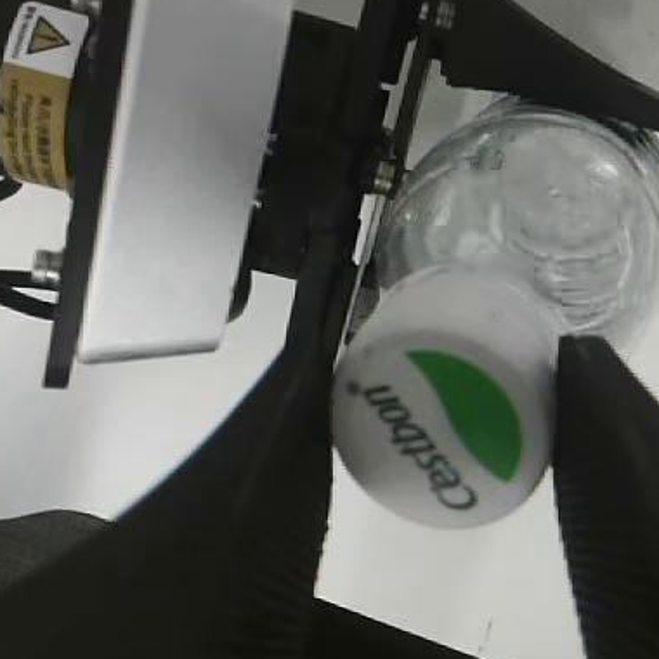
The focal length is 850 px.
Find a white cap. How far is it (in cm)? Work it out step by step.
Position in the image: (443, 425)
Edges: (434, 526), (454, 270)
Apparent size = √((454 − 434)² + (526 − 270)²) = 257 px
Actual size ≈ 3.6 cm
Depth = focal length × actual size / apparent size = 850 × 3.6 / 257 = 11.9 cm
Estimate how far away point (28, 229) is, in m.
0.334
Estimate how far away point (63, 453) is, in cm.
36.6
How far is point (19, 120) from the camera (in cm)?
19.4
